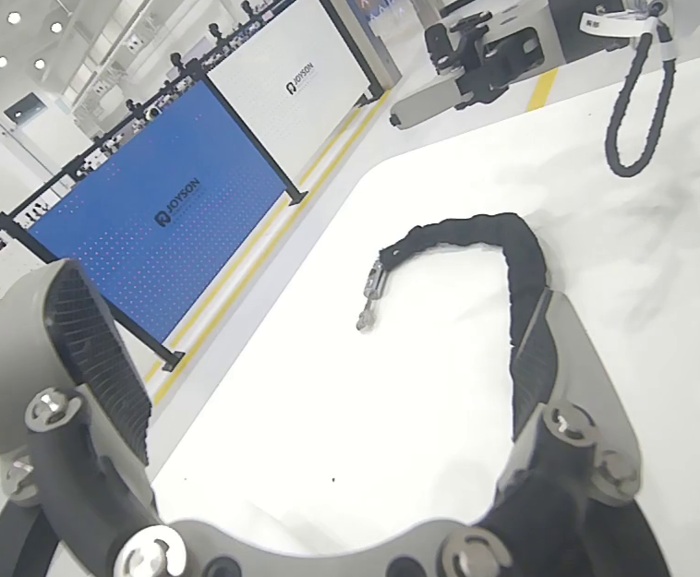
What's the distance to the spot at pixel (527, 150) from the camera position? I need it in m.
0.51 m.
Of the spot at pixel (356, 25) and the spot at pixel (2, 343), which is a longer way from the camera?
The spot at pixel (356, 25).
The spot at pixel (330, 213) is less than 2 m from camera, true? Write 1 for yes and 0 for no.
0
